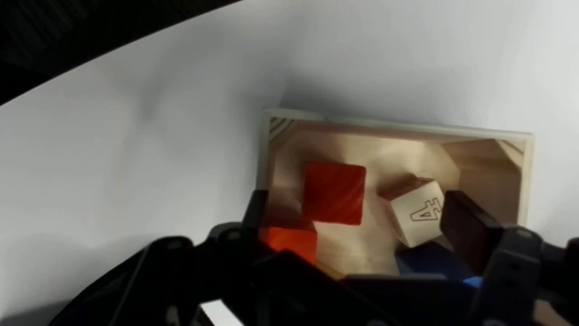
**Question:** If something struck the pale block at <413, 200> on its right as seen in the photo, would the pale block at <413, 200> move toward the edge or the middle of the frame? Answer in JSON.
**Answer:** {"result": "the middle"}

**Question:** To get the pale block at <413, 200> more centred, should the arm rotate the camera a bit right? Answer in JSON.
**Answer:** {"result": "yes"}

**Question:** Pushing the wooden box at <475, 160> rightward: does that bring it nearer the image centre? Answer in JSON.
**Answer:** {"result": "no"}

